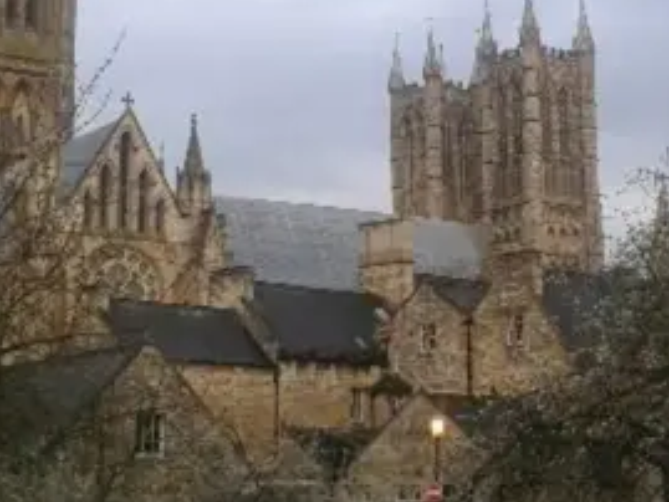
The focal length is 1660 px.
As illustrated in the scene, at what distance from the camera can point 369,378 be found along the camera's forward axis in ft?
170

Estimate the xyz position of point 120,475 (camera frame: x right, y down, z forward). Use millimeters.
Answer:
(-2124, 2234, 16736)

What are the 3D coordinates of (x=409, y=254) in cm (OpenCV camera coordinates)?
(288, 14, 6403)

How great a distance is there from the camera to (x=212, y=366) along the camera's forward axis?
4813 centimetres

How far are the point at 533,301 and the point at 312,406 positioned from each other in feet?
24.1

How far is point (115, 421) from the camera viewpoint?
2153 centimetres

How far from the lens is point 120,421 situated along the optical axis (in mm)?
22589

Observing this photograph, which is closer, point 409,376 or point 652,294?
point 652,294

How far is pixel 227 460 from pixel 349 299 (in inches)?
1682

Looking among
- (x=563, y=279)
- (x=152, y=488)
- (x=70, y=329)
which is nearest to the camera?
(x=152, y=488)

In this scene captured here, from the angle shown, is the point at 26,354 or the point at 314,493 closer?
the point at 314,493

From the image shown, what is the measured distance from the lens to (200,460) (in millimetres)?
16037

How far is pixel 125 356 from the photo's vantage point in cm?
2451

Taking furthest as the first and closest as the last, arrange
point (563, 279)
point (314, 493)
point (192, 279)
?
point (192, 279) → point (563, 279) → point (314, 493)

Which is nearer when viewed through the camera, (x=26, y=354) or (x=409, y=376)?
(x=26, y=354)

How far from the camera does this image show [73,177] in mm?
65590

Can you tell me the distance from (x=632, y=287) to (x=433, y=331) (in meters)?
25.5

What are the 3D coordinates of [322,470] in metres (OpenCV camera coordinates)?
(-0.12, 2.12, 16.14)

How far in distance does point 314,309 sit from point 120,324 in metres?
14.3

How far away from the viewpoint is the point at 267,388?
4947 cm

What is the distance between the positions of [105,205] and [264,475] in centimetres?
5104

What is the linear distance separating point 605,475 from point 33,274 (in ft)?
30.4

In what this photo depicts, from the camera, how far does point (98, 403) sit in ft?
68.7
